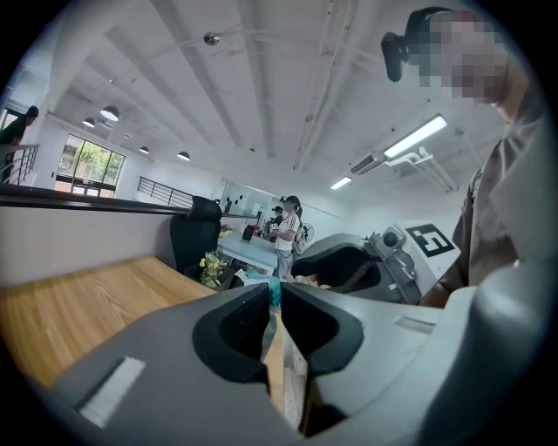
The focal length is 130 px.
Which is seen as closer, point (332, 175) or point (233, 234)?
point (233, 234)

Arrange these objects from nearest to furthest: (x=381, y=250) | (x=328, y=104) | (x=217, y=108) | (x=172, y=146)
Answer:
(x=381, y=250)
(x=328, y=104)
(x=217, y=108)
(x=172, y=146)

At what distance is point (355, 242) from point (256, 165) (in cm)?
579.3

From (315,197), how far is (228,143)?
14.795 feet

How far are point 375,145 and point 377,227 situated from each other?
2481 mm

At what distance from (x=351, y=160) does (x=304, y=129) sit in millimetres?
1690

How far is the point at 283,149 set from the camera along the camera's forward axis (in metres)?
4.430

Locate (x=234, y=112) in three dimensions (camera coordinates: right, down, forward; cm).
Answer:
(-125.2, -328.7, 322.6)

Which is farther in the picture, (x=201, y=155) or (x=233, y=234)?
(x=201, y=155)

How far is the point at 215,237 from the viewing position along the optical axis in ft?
3.700

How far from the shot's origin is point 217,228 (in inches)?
45.07

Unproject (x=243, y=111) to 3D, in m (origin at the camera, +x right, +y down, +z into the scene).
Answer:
(-0.943, -3.159, 3.101)

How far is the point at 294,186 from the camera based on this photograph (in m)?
5.362

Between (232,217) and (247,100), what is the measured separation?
3.084 metres

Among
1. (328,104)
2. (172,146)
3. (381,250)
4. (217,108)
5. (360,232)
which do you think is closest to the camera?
(381,250)

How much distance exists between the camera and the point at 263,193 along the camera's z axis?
5450 mm

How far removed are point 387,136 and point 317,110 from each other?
59.26 inches

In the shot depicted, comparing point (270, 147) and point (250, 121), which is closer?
point (250, 121)

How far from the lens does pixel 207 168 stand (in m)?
5.257

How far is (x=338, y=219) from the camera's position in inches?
210.12

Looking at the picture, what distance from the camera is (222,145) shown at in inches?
206.30

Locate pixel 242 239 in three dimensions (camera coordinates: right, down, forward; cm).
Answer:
(-47.2, 26.4, 180.9)

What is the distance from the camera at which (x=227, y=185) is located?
5.489m
